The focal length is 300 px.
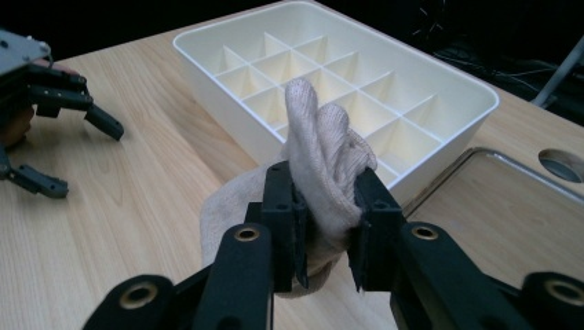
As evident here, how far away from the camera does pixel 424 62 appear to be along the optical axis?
0.311m

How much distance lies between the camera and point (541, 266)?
0.787ft

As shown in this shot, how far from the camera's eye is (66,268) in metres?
0.234

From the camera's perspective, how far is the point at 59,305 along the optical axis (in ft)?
0.710

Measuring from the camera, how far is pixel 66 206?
273mm

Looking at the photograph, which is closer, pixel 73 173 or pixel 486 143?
pixel 73 173

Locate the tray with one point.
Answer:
(446, 138)

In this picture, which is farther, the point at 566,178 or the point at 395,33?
the point at 395,33

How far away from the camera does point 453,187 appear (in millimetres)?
292

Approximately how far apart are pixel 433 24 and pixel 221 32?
5.417 ft

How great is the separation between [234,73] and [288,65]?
78 mm

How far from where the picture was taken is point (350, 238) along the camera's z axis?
84 millimetres

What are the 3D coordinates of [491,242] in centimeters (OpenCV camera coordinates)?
(17.0, 6.6, 25.3)

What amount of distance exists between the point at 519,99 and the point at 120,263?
49.3cm

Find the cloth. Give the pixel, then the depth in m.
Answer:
(324, 165), 0.082 m

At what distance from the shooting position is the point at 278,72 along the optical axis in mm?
385

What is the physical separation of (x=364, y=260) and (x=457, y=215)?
235 mm

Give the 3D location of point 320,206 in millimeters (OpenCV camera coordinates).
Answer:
(8, 11, 82)

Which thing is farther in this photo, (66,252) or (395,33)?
(395,33)
